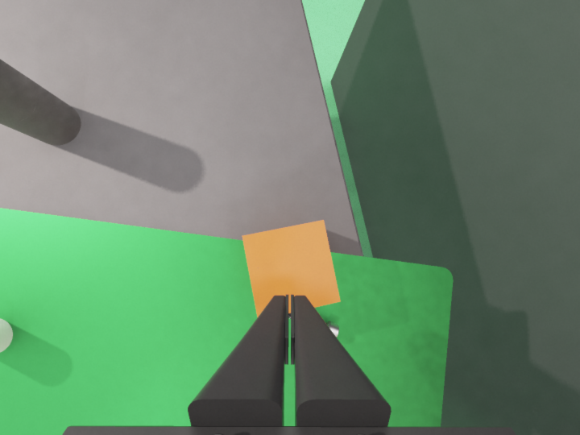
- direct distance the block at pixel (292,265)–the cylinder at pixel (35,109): 17.6 cm
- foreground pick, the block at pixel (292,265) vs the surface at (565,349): The block at pixel (292,265)
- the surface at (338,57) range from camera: 90.8 cm
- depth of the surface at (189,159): 20.3 cm
